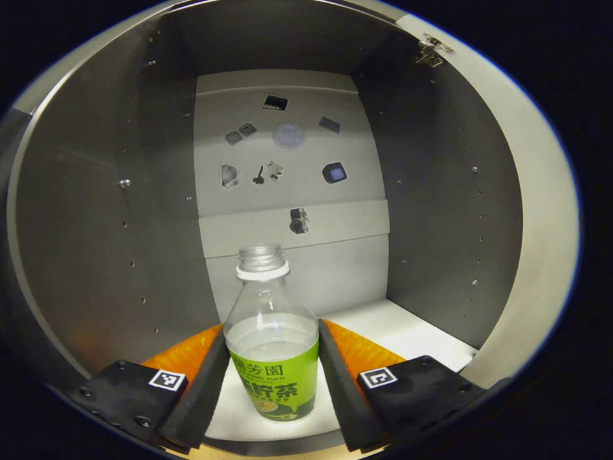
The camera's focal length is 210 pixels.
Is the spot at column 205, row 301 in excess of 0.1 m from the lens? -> Yes
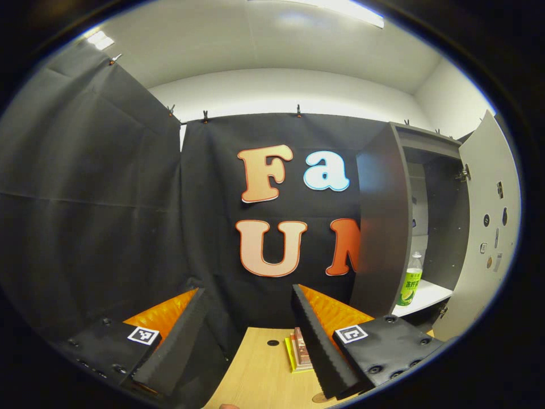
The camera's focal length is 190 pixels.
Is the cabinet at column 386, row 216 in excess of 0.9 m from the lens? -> No
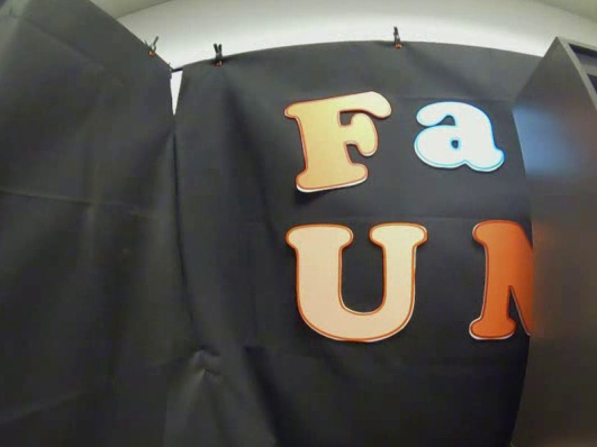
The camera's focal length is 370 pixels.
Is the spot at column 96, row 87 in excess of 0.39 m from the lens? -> Yes
